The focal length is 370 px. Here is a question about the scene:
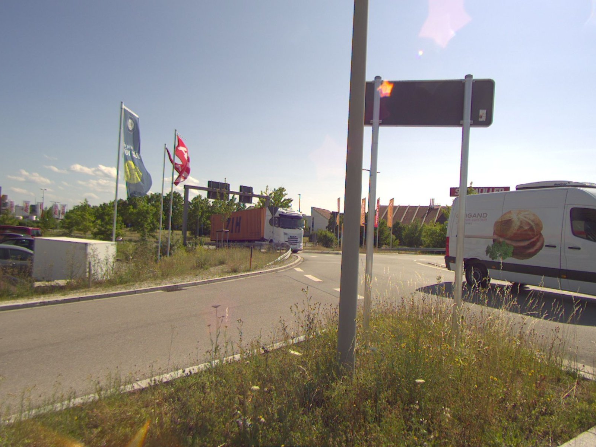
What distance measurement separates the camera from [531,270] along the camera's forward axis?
8.86m

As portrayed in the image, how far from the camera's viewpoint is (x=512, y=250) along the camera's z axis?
935 cm

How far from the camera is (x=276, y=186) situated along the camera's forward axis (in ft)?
226

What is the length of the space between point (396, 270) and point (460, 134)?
1029cm

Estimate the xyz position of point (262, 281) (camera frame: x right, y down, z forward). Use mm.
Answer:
(-983, 1519, 10020)

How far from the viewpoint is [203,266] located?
551 inches

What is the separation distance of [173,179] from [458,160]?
19.1 m

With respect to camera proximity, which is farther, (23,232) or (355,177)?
(23,232)

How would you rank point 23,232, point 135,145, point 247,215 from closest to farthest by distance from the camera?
1. point 135,145
2. point 23,232
3. point 247,215

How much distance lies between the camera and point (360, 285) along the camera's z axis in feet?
30.8

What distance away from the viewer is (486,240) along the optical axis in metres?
10.1

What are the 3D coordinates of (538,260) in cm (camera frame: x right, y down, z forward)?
(567, 83, 878)

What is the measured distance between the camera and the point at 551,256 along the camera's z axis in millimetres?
8473

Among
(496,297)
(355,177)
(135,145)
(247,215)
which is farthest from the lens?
(247,215)

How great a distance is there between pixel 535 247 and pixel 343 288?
466 centimetres

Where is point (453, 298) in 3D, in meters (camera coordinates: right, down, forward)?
(3.36, 1.57, 8.00)

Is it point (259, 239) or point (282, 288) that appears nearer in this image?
point (282, 288)

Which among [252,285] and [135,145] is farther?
[135,145]

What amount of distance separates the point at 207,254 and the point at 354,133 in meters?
14.0

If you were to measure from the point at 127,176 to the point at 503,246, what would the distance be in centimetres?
1550

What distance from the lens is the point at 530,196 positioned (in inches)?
359

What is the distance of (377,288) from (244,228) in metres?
28.3

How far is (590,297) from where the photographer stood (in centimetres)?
892
